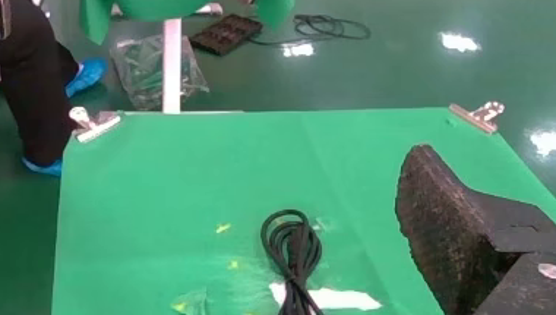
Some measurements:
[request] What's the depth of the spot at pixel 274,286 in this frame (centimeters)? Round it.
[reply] 69
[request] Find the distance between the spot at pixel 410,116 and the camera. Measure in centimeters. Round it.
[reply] 99
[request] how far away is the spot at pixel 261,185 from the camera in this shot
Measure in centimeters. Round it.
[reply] 82
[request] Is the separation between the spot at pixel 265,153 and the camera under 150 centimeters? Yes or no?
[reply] Yes
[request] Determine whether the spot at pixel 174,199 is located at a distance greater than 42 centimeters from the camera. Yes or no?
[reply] Yes
